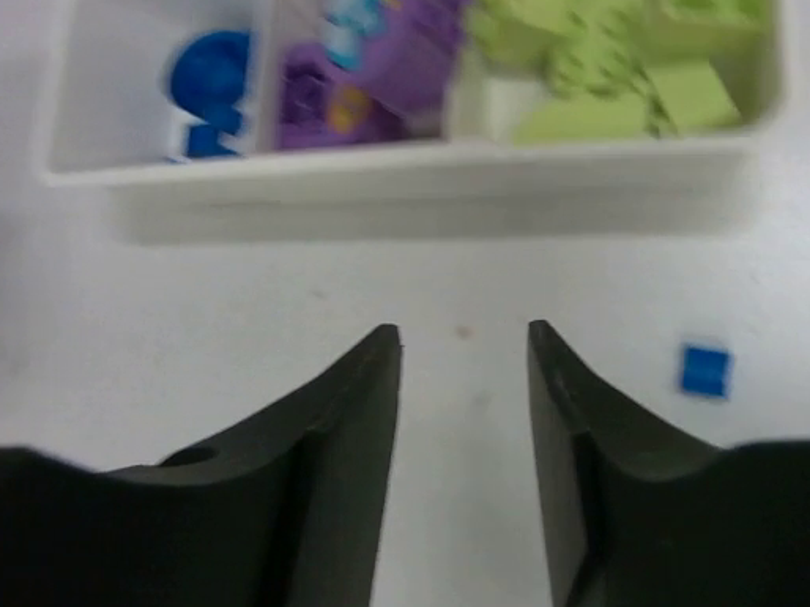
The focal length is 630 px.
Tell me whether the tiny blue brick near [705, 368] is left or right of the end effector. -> right
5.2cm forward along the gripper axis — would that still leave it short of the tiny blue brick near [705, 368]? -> no
